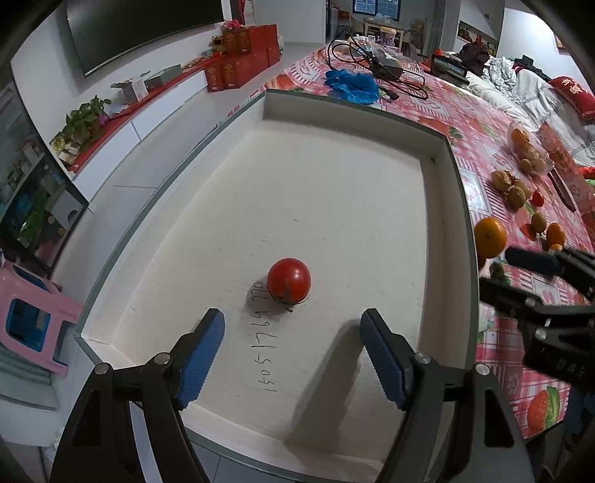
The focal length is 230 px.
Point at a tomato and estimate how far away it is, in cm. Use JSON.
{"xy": [288, 279], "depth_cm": 11.1}
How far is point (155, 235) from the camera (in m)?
0.138
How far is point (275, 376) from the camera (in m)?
0.107
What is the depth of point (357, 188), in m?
0.172
